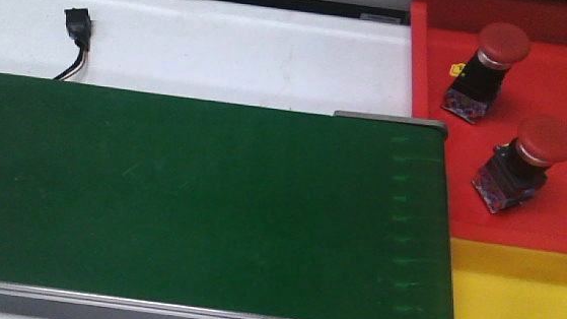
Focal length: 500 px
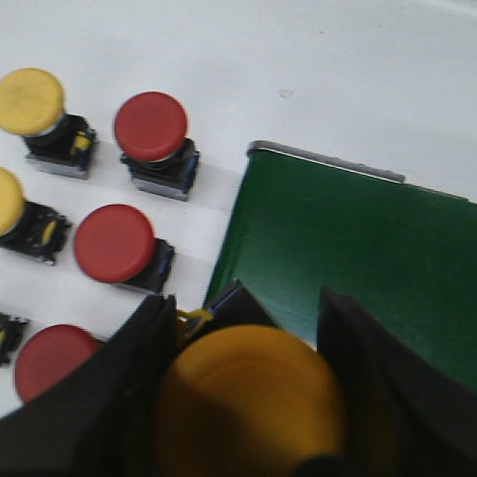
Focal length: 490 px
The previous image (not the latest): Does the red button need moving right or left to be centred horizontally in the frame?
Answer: Left.
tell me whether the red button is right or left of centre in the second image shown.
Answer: Left.
